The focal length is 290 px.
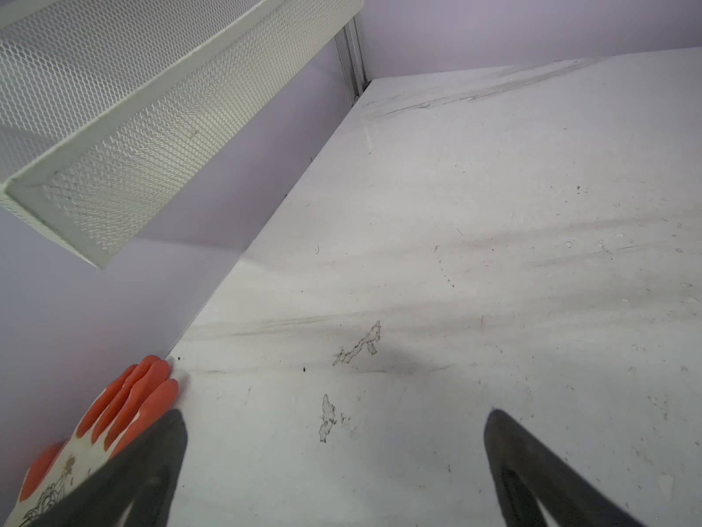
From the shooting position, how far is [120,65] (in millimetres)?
216

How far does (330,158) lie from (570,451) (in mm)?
359

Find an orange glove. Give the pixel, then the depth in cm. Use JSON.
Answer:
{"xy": [129, 411], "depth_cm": 22.9}

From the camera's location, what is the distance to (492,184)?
0.966 feet

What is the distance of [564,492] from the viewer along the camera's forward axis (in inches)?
2.64

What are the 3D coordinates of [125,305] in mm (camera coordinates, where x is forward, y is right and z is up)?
(270, -213, -37)

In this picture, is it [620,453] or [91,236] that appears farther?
[620,453]

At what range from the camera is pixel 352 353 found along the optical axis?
0.233 meters

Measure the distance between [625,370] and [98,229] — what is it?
11.59 inches

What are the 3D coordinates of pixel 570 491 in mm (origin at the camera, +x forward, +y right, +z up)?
(66, 47, -46)

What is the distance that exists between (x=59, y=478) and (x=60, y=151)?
24.4cm

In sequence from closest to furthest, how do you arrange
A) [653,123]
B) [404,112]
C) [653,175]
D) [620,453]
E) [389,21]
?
[620,453]
[653,175]
[653,123]
[404,112]
[389,21]

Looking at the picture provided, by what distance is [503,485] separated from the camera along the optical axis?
0.089m

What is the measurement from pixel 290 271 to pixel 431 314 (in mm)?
144

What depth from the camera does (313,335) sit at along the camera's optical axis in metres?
0.251

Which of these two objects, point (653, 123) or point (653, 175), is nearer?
point (653, 175)

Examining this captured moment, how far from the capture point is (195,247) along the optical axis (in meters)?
0.316

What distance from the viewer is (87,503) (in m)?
0.059
